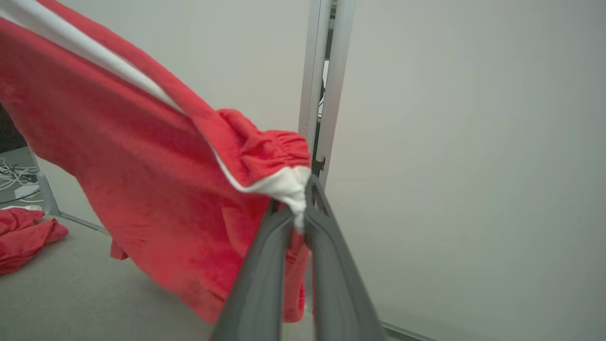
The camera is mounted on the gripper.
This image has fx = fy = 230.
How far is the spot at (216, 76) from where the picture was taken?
approximately 50.3 cm

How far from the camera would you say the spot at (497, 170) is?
approximately 40.8 cm

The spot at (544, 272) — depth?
approximately 44.1 cm

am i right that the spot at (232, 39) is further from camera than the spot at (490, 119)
yes

